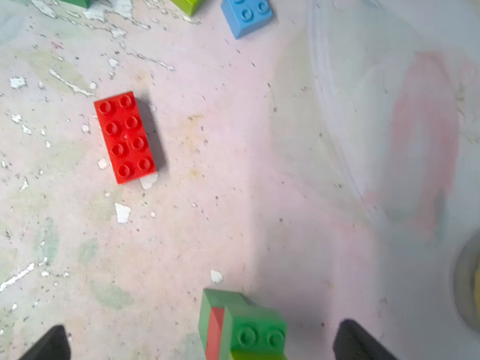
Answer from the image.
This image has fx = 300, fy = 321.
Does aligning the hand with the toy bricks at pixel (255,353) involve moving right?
Yes
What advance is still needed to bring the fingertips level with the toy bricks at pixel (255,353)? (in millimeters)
39 millimeters
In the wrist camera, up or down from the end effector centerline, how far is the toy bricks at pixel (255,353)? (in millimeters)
Down: 68 millimeters
